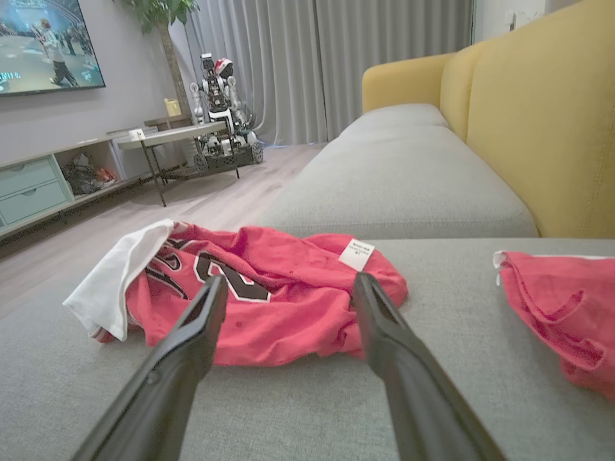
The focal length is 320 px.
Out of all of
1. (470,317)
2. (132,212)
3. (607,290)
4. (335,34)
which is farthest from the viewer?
(335,34)

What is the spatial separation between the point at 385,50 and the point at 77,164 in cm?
271.2

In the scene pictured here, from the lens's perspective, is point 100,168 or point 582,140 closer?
point 582,140

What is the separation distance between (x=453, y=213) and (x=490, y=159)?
44.4cm

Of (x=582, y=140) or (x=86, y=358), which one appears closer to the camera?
(x=86, y=358)

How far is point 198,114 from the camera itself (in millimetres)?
2675

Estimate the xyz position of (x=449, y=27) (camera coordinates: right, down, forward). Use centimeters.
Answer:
(117.1, -167.4, 267.1)

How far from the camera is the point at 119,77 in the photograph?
2.483 meters

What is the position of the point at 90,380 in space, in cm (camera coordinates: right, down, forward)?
(-19.9, 13.8, 27.6)

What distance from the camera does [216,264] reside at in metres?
0.318

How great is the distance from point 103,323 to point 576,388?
38.3cm

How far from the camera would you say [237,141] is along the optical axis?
8.961ft

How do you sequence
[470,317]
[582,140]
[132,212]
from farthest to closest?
[132,212] > [582,140] > [470,317]

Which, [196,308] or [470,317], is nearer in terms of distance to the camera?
[196,308]

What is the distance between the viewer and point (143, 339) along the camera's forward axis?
313mm

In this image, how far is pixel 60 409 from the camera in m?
0.253

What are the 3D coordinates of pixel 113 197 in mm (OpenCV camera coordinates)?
(-1600, -272, 2528)

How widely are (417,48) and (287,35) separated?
1.218 metres

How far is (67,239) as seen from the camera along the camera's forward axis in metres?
1.761

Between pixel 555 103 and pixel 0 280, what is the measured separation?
2097 mm

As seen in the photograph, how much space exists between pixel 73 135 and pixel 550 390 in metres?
2.783

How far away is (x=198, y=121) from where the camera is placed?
2.703m

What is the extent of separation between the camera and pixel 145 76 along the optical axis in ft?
8.965
